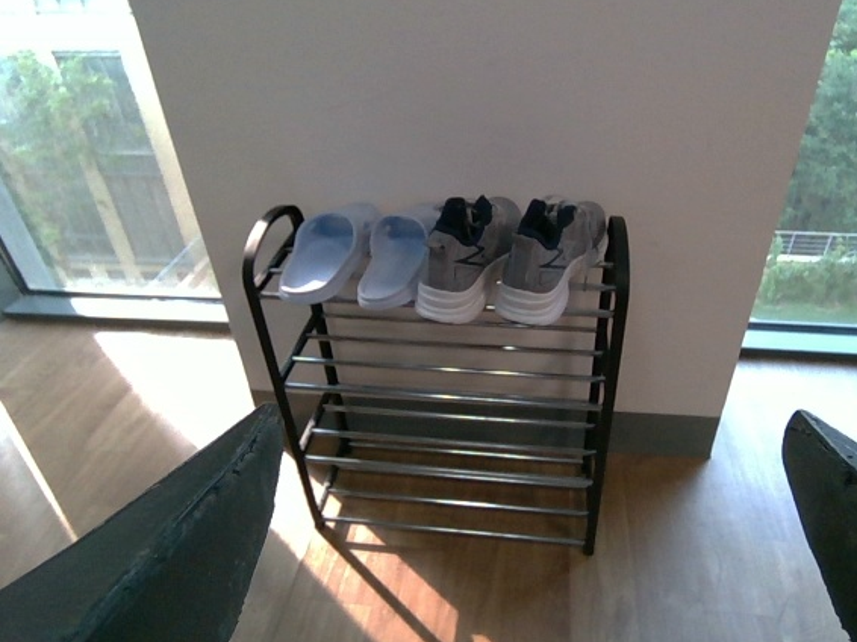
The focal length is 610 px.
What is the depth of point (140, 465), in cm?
115.1
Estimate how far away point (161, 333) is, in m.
1.49
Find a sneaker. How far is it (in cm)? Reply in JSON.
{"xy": [470, 241], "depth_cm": 69.8}
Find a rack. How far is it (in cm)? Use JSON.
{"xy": [486, 458], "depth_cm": 109.9}
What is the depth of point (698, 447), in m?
1.06
